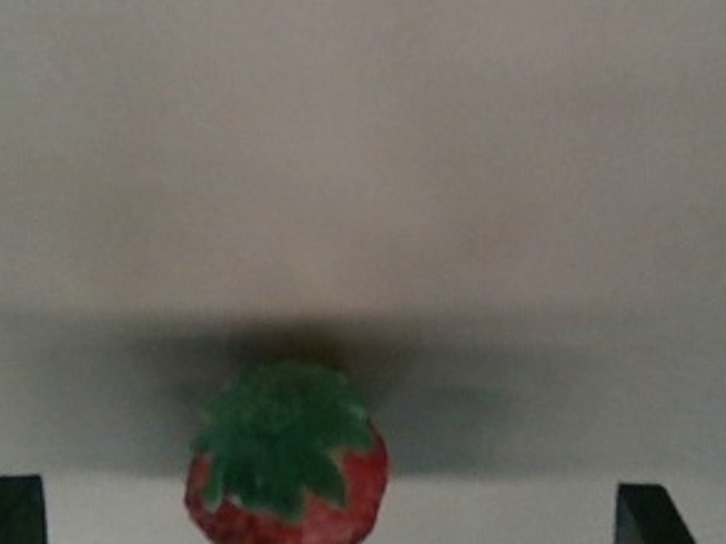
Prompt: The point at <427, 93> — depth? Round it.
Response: 14 cm

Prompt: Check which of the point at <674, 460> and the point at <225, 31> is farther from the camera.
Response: the point at <674, 460>

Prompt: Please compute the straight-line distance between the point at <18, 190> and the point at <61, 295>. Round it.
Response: 2 cm

